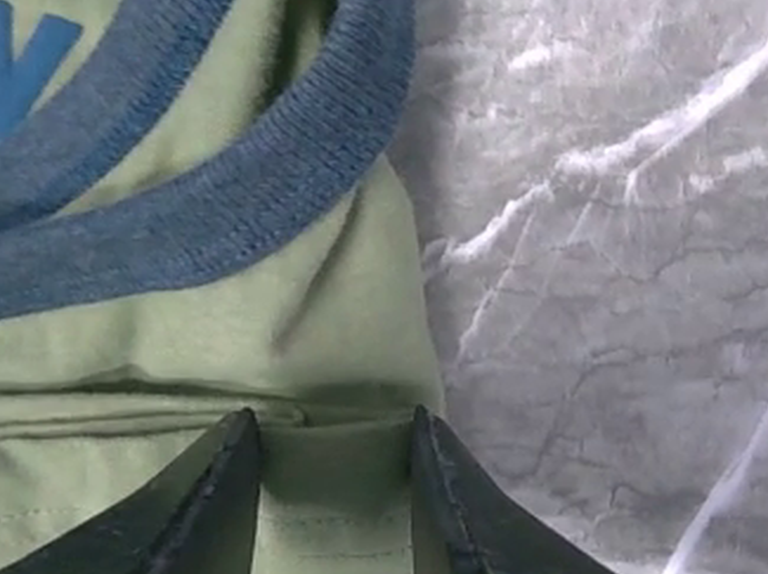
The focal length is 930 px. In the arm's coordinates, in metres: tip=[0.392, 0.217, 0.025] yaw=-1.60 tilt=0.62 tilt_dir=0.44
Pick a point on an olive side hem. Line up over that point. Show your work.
Olive side hem: pixel (346, 464)
Going straight down, the gripper lands at: (330, 436)
Offset right in the image ≈ 0.004 m
Offset up in the image ≈ -0.003 m
Image right, in the arm's axes = (cos(yaw), sin(yaw)) = (cos(-1.60), sin(-1.60)) = (-0.029, -1.000)
Image up, in the arm's axes = (-sin(yaw), cos(yaw)) = (1.000, -0.029)
Move = offset right × image right + offset up × image up = 0.004 × (-0.029, -1.000) + (-0.003) × (1.000, -0.029) = (-0.003, -0.004) m
Target = tip + move = (0.392, 0.217) + (-0.003, -0.004) = (0.389, 0.213) m
Length of the move = √((-0.003)² + (-0.004)²) = 0.005 m
Lined up to begin with (within 0.02 m)? 0.005 < 0.02, so yes
